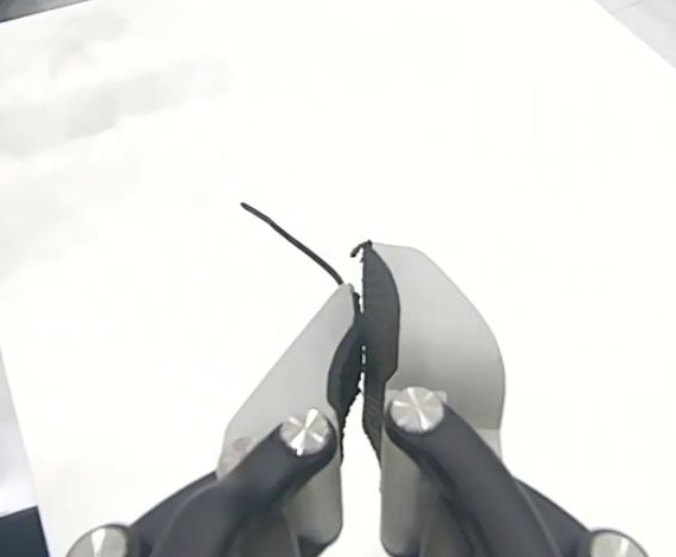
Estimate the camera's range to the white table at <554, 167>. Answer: Approximately 412 mm.
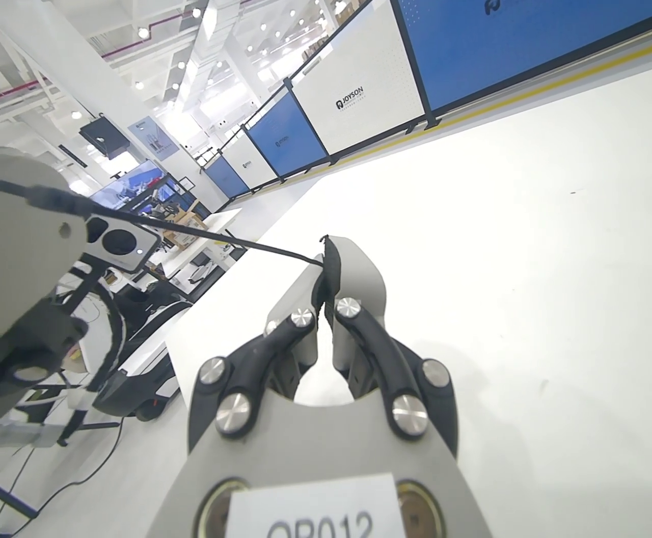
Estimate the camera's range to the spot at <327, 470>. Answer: Approximately 46 mm.
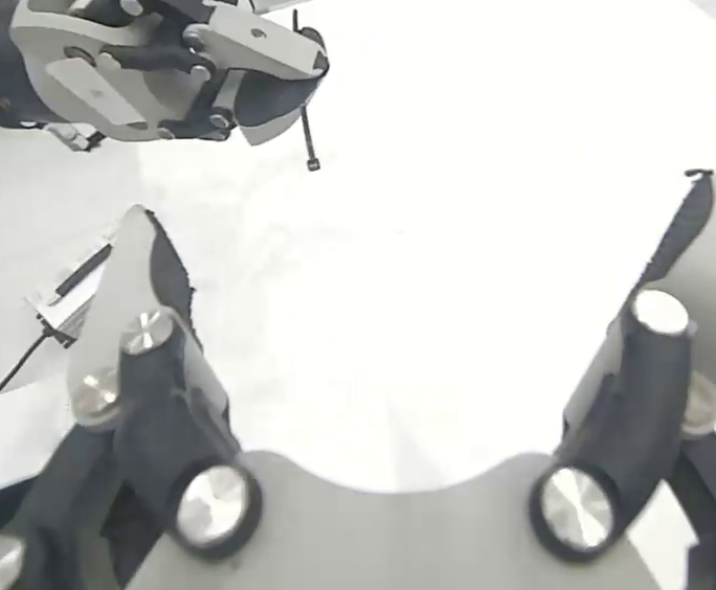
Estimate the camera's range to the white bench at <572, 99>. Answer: Approximately 384 mm.
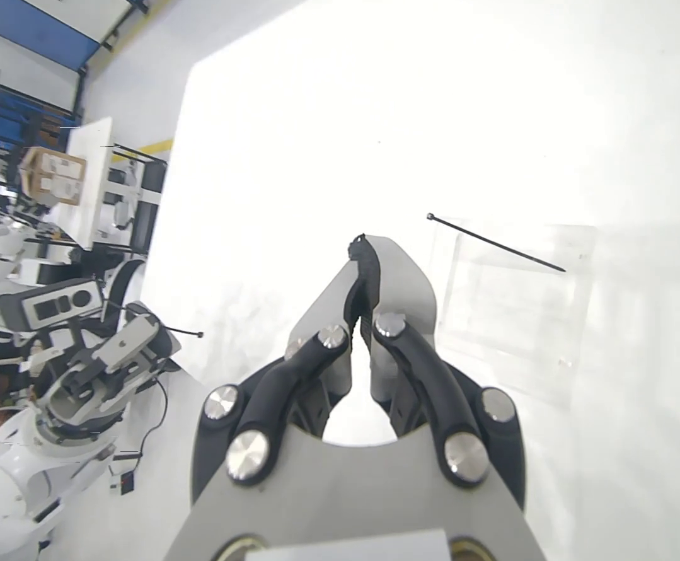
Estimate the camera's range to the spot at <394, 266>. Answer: Approximately 103 mm.
